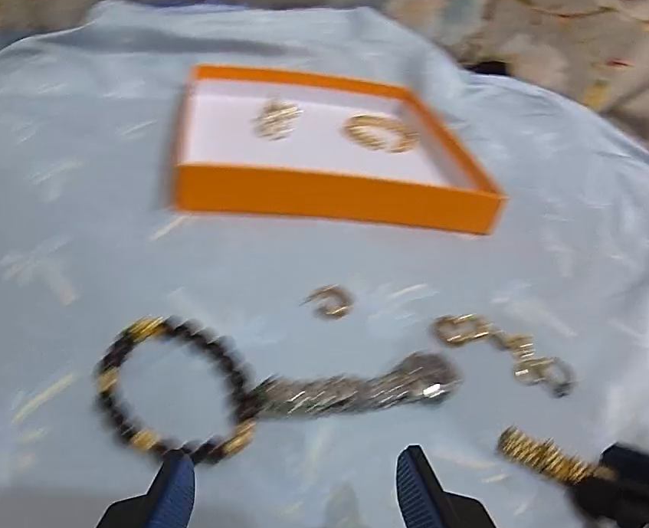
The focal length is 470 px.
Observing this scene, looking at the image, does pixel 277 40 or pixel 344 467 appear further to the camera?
pixel 277 40

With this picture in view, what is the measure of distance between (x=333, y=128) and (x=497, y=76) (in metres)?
0.36

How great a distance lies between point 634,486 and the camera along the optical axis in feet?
0.46

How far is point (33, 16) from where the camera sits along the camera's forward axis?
1.387 feet

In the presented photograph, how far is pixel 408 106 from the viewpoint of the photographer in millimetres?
444

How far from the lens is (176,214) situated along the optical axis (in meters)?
0.26

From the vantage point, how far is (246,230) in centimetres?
25.8

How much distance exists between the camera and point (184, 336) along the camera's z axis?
7.28 inches

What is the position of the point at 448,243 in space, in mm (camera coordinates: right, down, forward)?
(79, -14, 294)

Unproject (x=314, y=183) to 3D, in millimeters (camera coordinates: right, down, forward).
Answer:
(-5, -46, 266)

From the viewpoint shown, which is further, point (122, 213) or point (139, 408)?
point (122, 213)

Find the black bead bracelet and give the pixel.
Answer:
[171,388]

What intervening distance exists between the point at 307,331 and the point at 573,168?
0.41m

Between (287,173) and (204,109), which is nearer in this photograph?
(287,173)

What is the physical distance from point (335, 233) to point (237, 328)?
0.10 m

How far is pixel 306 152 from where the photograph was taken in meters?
0.35

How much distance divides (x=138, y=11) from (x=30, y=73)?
0.13 m

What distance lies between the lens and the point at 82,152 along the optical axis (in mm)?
297
